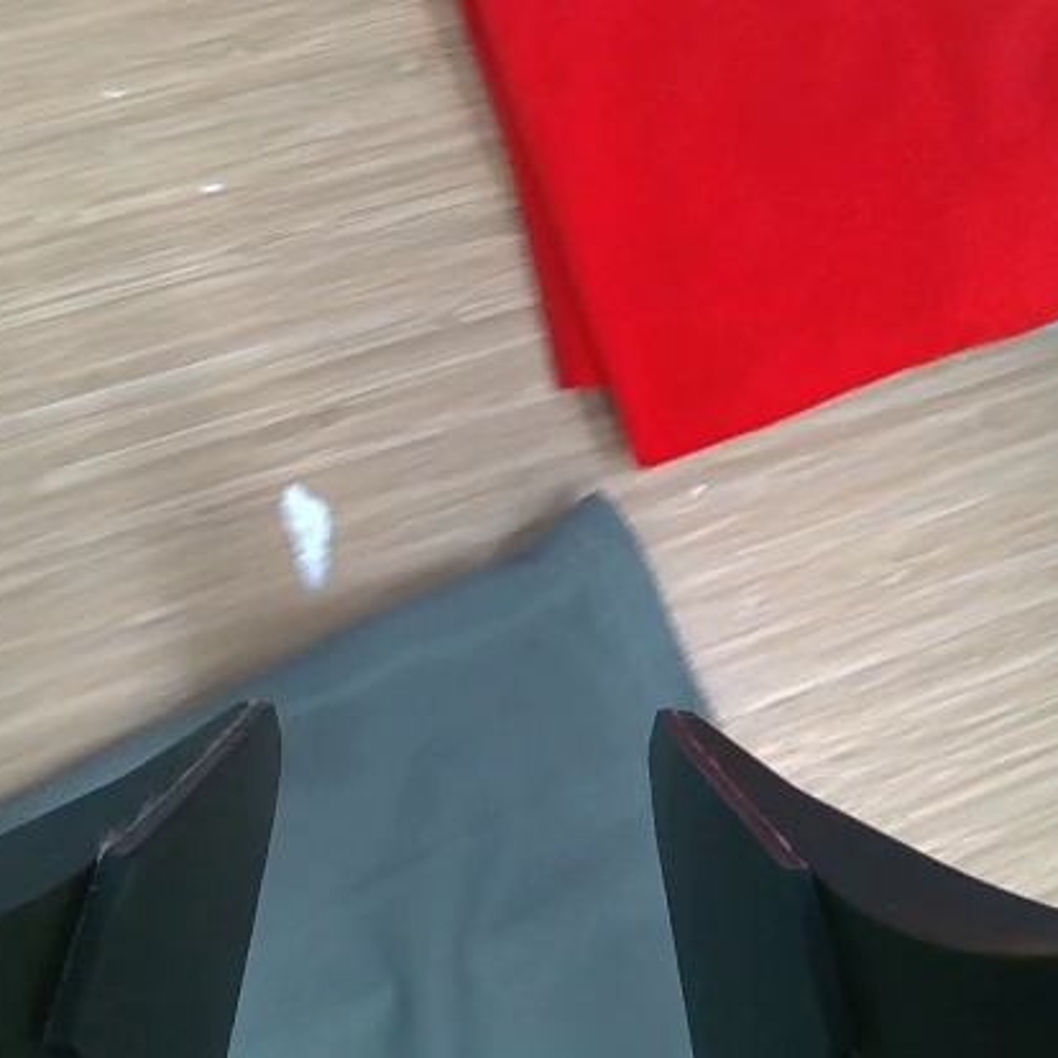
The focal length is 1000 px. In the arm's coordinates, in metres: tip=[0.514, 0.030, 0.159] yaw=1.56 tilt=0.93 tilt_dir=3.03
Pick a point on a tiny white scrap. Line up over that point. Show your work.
Tiny white scrap: pixel (305, 512)
Spot straight below the gripper: (399, 698)
Error right in the image ≈ -0.028 m
Error up in the image ≈ 0.053 m
Image right, in the arm's axes = (cos(yaw), sin(yaw)) = (cos(1.56), sin(1.56)) = (0.011, 1.000)
Image up, in the arm's axes = (-sin(yaw), cos(yaw)) = (-1.000, 0.011)
Move = error right × image right + error up × image up = -0.028 × (0.011, 1.000) + 0.053 × (-1.000, 0.011) = (-0.053, -0.027) m
Goal = tip + move = (0.514, 0.030) + (-0.053, -0.027) = (0.461, 0.003) m
Length of the move = √((-0.053)² + (-0.027)²) = 0.059 m
Lined up before moving (within 0.02 m)? 0.059 ≥ 0.02, so no
